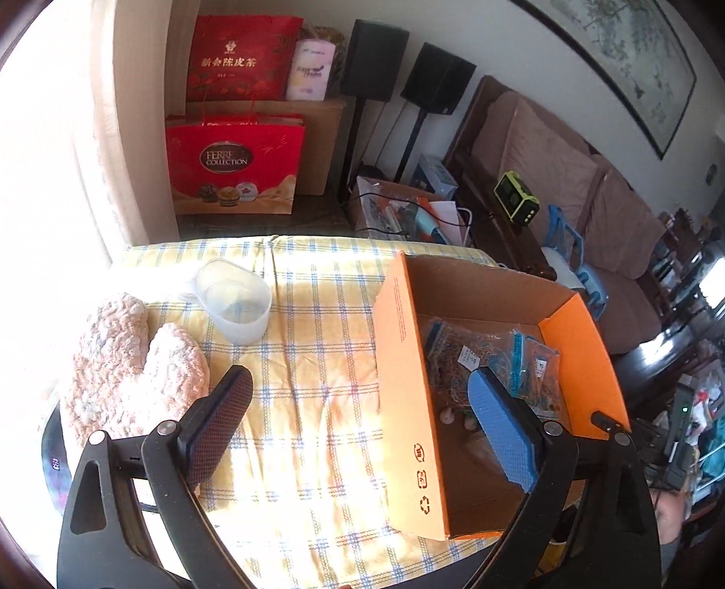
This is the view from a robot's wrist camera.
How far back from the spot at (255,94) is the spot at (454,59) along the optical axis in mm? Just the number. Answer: 114
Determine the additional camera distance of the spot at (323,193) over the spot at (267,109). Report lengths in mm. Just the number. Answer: 260
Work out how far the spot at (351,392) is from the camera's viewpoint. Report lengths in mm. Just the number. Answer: 258
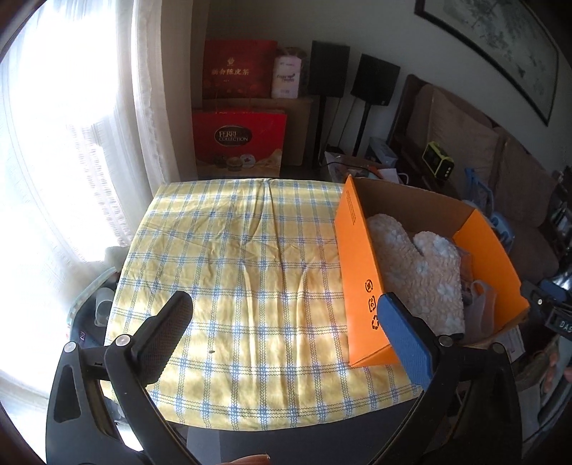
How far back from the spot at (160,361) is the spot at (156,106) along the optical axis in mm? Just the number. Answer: 244
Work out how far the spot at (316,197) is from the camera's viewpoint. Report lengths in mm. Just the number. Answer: 411
